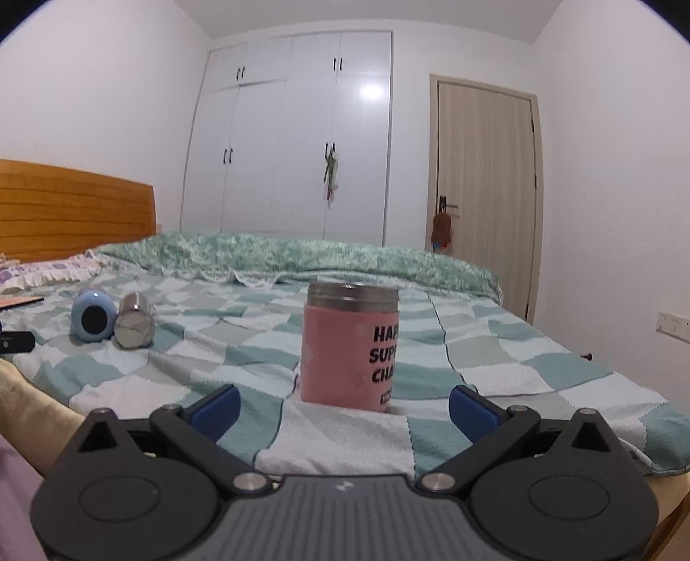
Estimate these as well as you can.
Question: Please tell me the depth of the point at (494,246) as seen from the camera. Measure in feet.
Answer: It's 7.3 feet away.

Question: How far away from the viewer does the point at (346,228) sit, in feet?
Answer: About 7.7 feet from the camera.

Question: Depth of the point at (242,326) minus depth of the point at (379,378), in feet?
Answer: It's 1.0 feet deeper.

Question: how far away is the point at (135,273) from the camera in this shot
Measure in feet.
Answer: I'd say 3.5 feet.

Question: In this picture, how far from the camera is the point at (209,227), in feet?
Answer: I'd estimate 8.1 feet.

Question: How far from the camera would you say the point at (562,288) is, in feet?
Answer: Roughly 6.1 feet.

